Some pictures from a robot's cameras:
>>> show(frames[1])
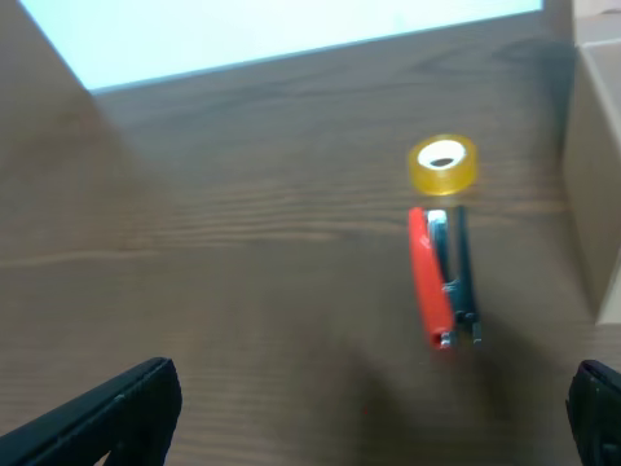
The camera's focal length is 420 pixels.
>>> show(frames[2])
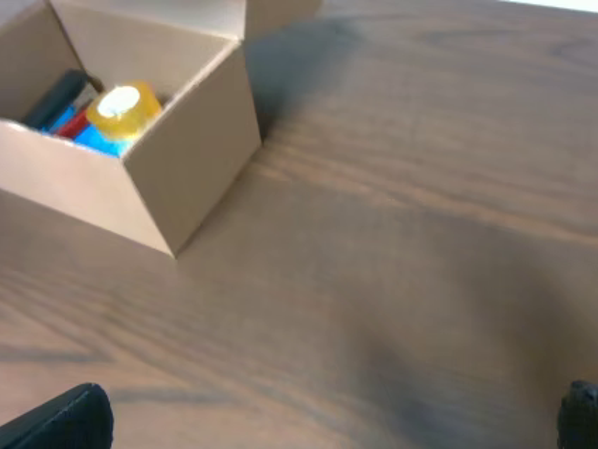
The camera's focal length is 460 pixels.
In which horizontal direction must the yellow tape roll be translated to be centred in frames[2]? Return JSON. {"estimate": "right"}
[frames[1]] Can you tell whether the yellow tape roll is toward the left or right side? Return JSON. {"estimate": "right"}
